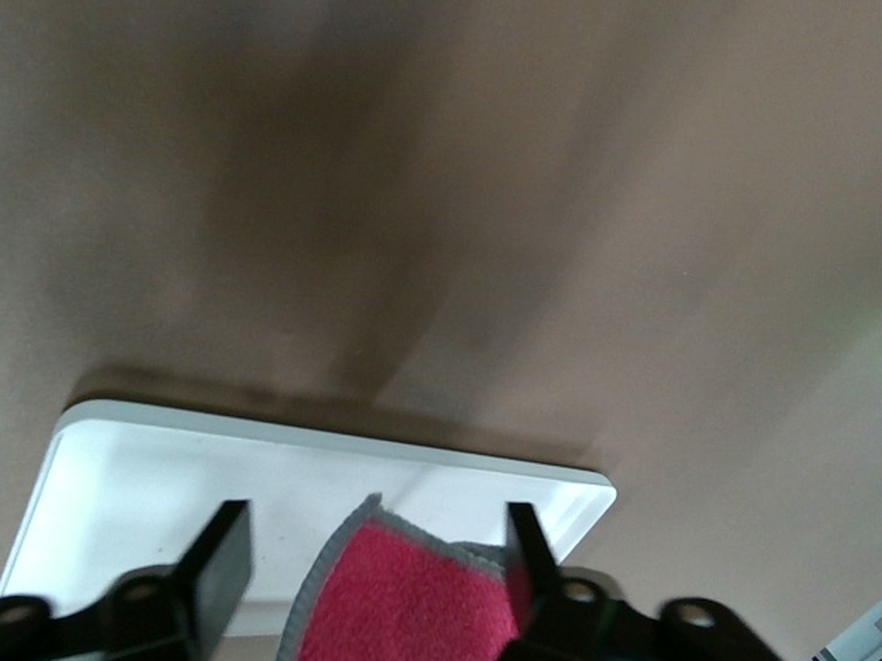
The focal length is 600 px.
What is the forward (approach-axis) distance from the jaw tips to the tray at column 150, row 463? Something like 0.020 m.
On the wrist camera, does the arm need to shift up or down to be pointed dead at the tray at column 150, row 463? Up, as the camera sees it.
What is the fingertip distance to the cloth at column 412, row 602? approx 0.026 m
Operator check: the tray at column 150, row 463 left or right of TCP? Going by the photo, left.
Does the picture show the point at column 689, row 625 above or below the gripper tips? In the picture, the point at column 689, row 625 is below the gripper tips.
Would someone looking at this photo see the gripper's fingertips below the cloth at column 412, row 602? No.
